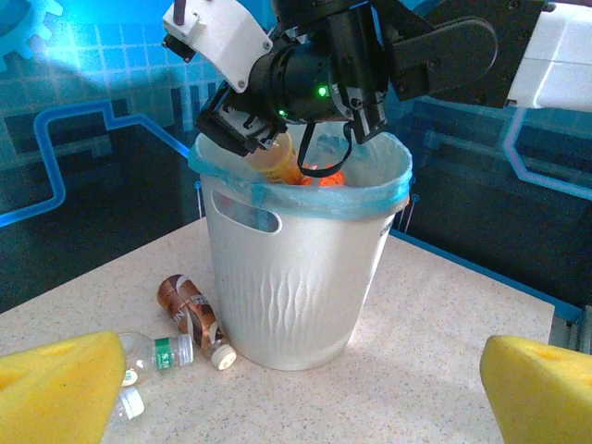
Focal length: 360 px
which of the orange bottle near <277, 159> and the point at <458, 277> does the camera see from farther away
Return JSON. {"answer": "point at <458, 277>"}
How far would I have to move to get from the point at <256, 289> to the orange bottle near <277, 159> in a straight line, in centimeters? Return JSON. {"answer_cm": 16}
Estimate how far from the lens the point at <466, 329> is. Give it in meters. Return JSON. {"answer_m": 0.60}
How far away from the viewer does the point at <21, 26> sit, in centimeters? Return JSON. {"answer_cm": 46}
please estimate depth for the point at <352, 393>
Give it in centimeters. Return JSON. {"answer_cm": 49}
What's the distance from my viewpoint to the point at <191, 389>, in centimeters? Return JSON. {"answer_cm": 48}
